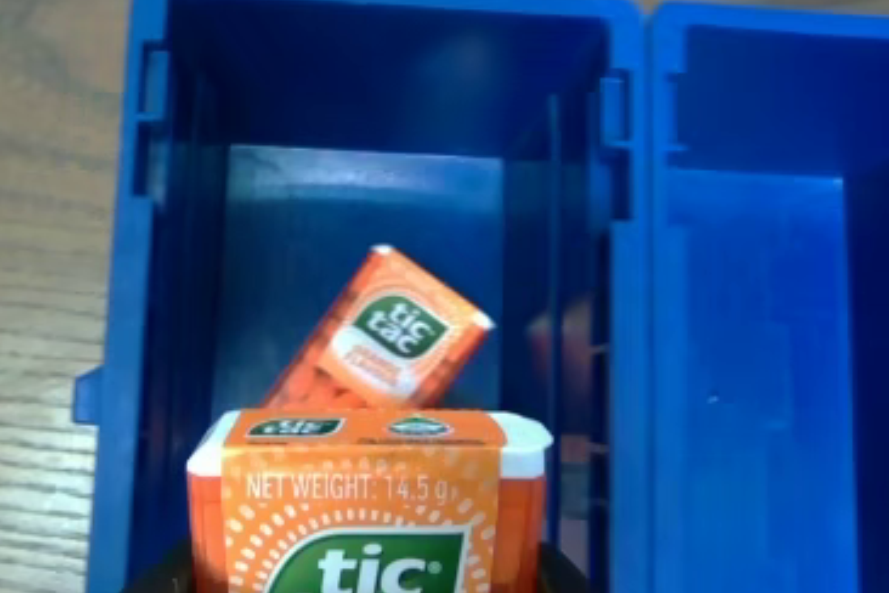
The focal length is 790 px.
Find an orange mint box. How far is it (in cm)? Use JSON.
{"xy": [370, 506], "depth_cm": 7.4}
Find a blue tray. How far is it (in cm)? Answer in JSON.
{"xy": [780, 215], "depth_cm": 23.0}
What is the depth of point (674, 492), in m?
0.14
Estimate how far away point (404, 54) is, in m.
0.17
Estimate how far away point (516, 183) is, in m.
0.22
